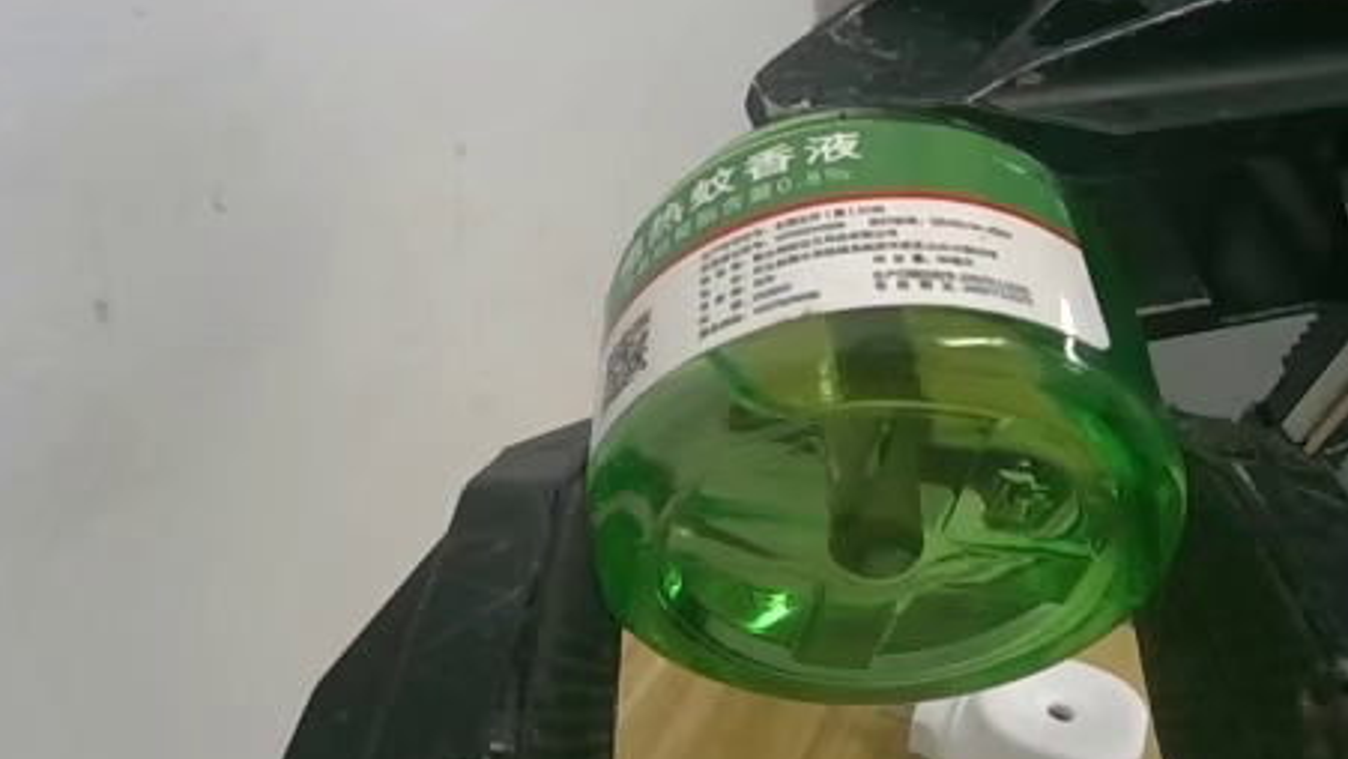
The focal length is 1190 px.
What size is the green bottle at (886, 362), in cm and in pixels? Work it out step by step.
Real size ~ 4.5 cm
Edges: (886, 115), (886, 700)
Size in pixels = 700 - 115 = 585 px
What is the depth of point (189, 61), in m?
0.242
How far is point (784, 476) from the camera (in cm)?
7.7
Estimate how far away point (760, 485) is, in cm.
7.8
